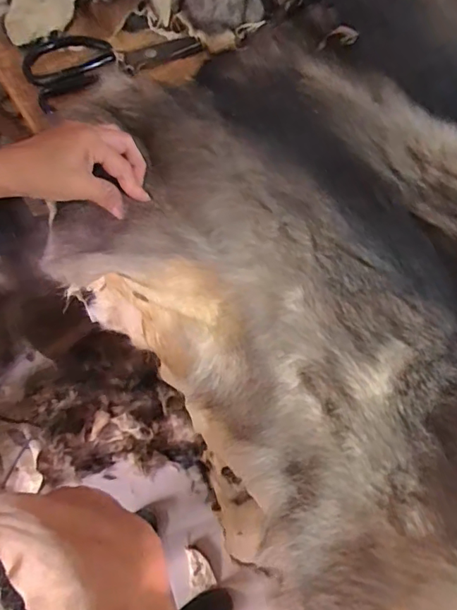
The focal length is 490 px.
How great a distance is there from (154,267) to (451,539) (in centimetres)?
28.1

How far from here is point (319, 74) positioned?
1.505 ft

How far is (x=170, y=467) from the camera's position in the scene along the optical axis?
1.208 metres

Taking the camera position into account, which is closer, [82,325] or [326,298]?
[326,298]

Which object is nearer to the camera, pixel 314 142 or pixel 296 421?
pixel 296 421

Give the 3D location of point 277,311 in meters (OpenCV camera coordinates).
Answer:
(0.039, 0.005, 0.385)

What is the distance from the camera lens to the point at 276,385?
0.364 metres

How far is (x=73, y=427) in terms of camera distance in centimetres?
123.0

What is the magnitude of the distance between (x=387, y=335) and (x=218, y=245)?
6.00 inches

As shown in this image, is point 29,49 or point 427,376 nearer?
point 427,376

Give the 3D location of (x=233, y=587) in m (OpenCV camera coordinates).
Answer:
(0.014, 0.601, 1.104)

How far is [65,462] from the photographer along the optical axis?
1203 millimetres

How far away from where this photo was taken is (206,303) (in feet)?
1.309

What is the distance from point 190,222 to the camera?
1.377 feet

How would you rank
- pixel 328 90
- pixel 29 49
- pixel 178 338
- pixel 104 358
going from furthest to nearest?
pixel 104 358
pixel 29 49
pixel 328 90
pixel 178 338

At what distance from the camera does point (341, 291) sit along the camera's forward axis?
16.24 inches

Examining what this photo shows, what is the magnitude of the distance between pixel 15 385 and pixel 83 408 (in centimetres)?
17.9

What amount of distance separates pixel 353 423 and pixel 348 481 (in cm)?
3.8

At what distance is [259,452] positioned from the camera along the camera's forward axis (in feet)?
1.140

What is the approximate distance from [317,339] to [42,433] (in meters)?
0.995

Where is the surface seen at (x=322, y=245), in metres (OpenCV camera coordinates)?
(0.079, -0.050, 0.404)

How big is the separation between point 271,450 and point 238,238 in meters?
0.167

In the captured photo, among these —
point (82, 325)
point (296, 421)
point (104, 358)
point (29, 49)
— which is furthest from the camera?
point (104, 358)
